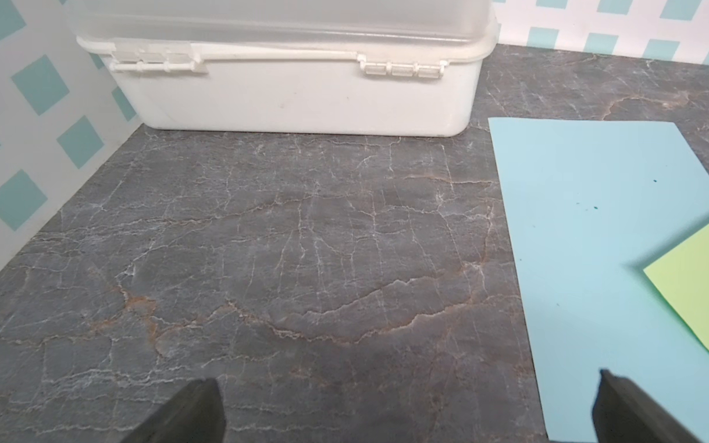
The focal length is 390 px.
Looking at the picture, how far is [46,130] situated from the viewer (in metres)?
0.312

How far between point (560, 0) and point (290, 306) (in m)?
0.366

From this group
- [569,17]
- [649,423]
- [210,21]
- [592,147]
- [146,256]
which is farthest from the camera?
[569,17]

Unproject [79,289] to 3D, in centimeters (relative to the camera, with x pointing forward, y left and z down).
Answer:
(23.2, 14.4, 3.3)

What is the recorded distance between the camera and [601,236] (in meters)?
0.219

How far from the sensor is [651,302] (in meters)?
0.192

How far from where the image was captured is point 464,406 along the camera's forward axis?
176 millimetres

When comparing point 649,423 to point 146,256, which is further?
point 146,256

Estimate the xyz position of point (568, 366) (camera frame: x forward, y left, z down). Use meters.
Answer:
(0.179, -0.102, 0.064)

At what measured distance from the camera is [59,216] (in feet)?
0.876

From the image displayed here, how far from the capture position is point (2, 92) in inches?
11.09

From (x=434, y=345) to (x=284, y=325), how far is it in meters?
0.076

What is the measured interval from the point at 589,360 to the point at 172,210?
0.814 ft

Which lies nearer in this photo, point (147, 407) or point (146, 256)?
point (147, 407)

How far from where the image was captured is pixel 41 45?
0.973ft

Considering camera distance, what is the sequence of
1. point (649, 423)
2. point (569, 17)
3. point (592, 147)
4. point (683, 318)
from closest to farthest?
point (649, 423)
point (683, 318)
point (592, 147)
point (569, 17)

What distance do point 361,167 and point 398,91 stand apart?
0.055 metres

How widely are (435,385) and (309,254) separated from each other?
0.095 m

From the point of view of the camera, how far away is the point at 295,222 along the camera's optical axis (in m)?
0.245

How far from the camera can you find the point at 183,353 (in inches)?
8.06

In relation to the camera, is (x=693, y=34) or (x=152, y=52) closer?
(x=152, y=52)

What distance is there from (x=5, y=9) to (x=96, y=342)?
218mm

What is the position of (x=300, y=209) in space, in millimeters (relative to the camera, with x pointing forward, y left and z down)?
(251, 32, -8)
